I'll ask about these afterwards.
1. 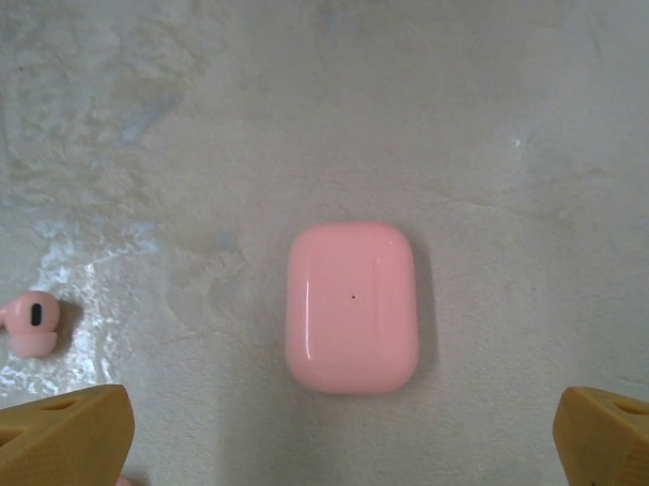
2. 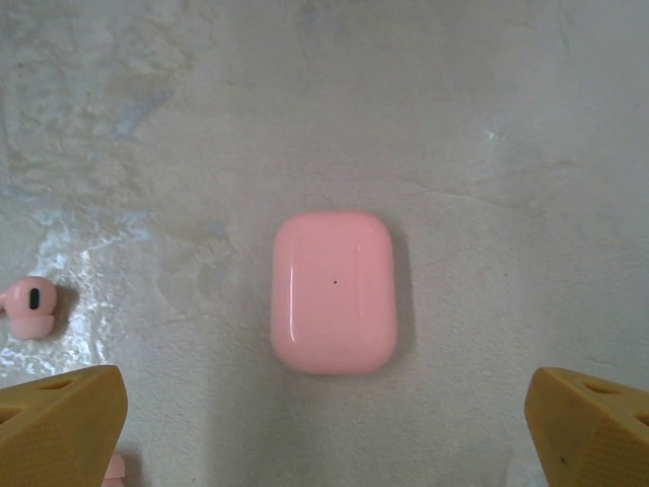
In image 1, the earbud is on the left.
